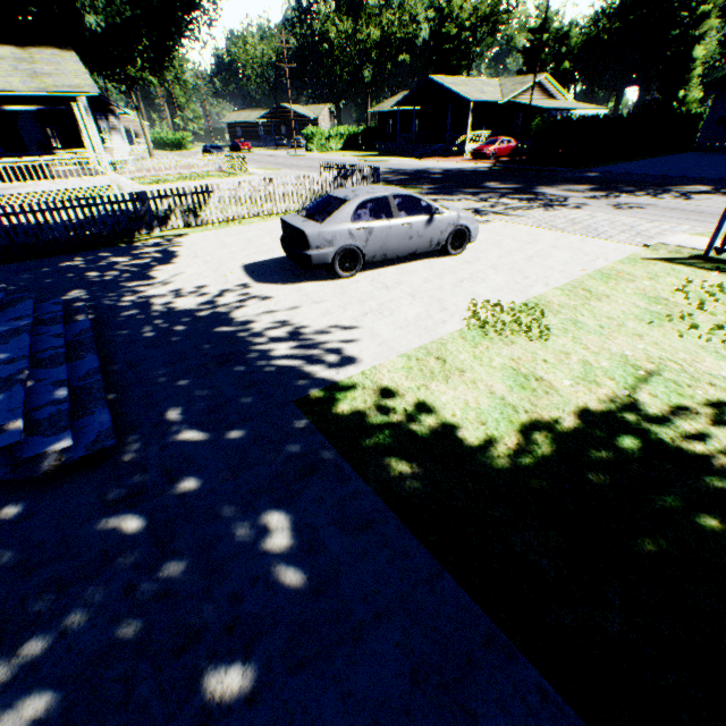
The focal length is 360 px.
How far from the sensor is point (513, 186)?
18547 mm

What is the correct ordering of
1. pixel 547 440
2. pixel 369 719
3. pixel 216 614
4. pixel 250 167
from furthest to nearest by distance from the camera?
pixel 250 167, pixel 547 440, pixel 216 614, pixel 369 719

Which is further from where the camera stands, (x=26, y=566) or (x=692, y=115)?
(x=692, y=115)

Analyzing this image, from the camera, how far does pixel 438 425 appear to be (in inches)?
158

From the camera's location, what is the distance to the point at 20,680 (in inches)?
87.9

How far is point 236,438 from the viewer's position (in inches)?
155

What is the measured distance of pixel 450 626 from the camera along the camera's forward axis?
7.88 feet

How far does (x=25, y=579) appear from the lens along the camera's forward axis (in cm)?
274

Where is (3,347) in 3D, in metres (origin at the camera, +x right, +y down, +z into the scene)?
(-4.56, -0.19, 4.61)

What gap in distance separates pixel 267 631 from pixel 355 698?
0.68 meters

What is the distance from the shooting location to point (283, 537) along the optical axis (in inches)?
117

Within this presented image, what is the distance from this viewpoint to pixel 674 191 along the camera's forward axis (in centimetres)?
1598

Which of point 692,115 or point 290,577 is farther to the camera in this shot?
point 692,115

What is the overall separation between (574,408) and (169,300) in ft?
23.8

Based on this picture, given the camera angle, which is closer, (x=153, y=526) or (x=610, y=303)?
(x=153, y=526)

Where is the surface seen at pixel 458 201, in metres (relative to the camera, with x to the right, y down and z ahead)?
(4.02, -6.77, 15.21)

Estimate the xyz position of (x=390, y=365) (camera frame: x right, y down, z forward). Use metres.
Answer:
(0.39, 0.04, 5.04)

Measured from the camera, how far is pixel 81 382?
4.61 m

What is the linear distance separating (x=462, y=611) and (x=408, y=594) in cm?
37

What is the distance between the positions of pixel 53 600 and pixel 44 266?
10.1 meters

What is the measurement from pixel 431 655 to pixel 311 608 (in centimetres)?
83

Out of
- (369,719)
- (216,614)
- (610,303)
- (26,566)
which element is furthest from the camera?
(610,303)

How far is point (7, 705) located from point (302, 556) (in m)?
1.83
